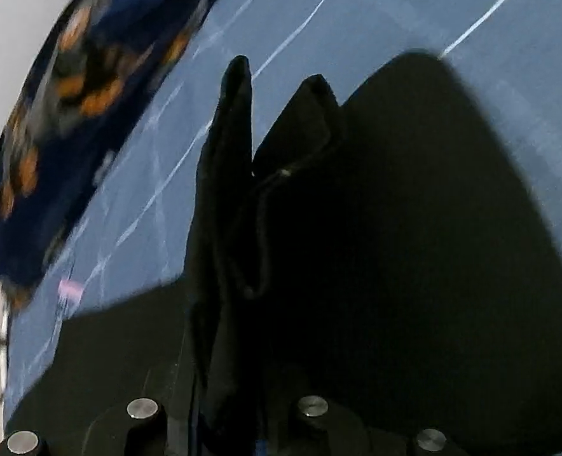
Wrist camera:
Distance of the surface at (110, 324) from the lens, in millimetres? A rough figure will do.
313 mm
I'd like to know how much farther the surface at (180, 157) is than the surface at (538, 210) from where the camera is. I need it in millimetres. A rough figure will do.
217 mm
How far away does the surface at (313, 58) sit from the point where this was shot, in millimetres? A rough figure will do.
246 mm
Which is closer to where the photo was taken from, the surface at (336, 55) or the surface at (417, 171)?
The surface at (417, 171)
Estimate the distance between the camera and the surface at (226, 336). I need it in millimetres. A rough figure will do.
89 mm
